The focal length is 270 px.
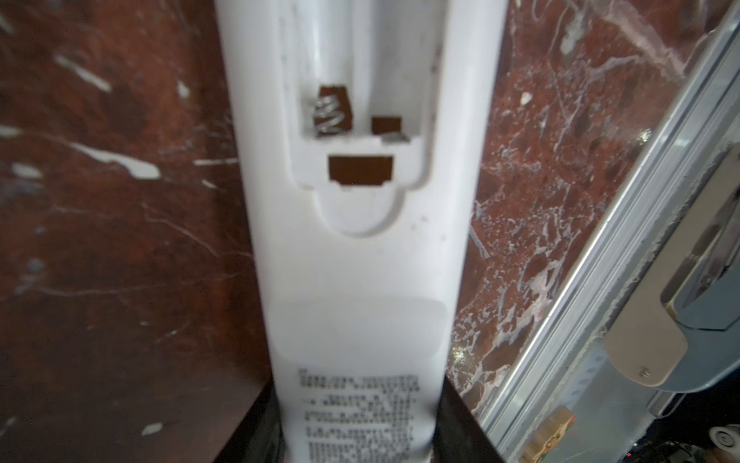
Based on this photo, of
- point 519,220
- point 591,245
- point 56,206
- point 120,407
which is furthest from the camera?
point 591,245

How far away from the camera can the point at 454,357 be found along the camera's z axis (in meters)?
0.140

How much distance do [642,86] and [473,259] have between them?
10.4 centimetres

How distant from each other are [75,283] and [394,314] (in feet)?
0.237

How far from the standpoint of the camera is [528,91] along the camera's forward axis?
0.097 metres

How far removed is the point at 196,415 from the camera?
0.280 ft

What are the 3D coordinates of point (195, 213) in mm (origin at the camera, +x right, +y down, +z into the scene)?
(-42, -4, 65)

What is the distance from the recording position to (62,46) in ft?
0.151

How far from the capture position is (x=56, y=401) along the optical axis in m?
0.066

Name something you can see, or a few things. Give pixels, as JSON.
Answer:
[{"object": "white remote control", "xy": [356, 265]}]

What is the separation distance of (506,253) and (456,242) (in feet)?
0.255

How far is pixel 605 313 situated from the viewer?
0.639 ft

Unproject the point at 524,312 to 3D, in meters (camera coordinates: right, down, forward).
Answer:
(0.085, 0.042, 0.154)

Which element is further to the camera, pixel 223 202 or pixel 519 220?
pixel 519 220

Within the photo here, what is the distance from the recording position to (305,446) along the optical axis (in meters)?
0.081

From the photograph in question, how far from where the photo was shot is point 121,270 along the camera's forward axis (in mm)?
62

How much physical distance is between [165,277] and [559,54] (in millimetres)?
138

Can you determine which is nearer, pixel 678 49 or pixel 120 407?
pixel 120 407
